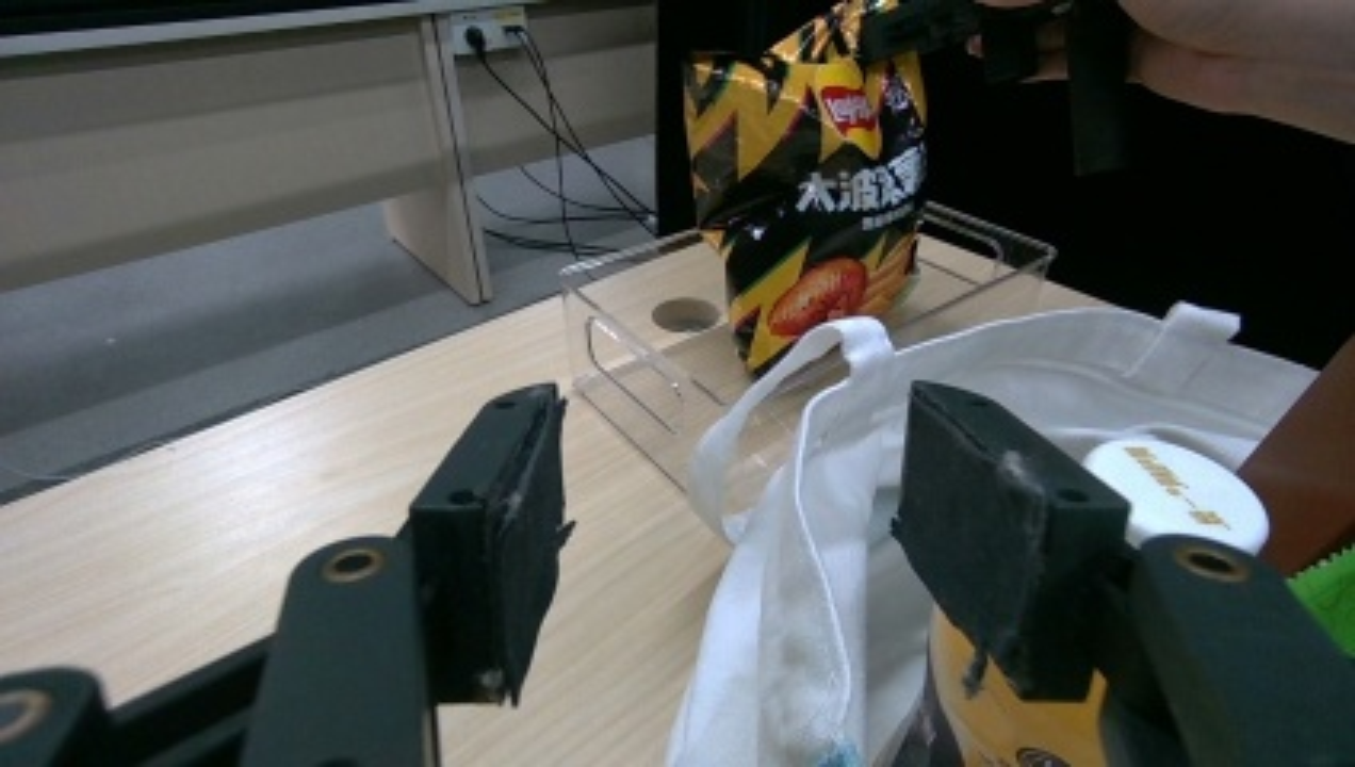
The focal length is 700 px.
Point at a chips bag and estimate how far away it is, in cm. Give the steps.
Position in the image: (813, 177)
Edges: (694, 202), (925, 173)
Size in pixels = √((925 − 694)² + (202 − 173)²) = 233 px
Actual size ≈ 13.1 cm
Distance from the camera = focal length × actual size / size in pixels = 700 × 13.1 / 233 = 39.4 cm
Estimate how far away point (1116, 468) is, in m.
0.13
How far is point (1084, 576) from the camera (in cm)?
7.5
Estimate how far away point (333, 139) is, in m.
1.39
